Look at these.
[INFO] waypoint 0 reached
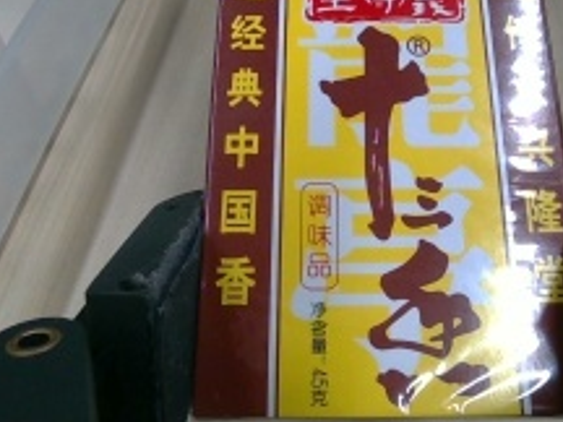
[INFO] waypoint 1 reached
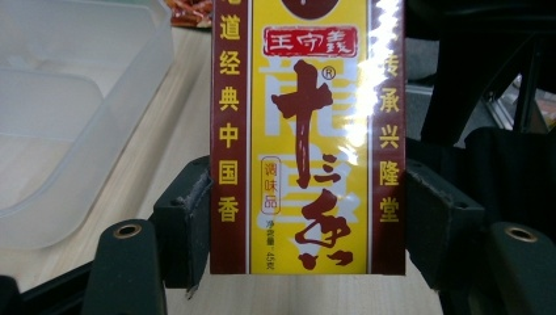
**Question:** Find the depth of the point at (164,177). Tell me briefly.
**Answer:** Somewhere near 20.3 cm.

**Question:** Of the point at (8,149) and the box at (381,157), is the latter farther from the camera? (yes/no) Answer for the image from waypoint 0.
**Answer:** No.

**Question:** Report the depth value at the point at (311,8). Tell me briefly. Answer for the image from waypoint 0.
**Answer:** 9.8 cm or so.

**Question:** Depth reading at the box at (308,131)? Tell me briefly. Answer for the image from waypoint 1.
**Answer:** 8.7 cm from the camera.

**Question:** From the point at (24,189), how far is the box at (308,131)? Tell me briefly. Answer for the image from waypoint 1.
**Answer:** ~20.7 cm

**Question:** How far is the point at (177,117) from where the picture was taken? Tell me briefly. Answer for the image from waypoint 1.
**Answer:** Depth: 24.2 cm.

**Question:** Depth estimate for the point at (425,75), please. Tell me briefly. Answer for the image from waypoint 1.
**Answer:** Close to 143.3 cm.

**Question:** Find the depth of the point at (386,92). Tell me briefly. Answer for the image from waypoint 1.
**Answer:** It's about 8.7 cm away.

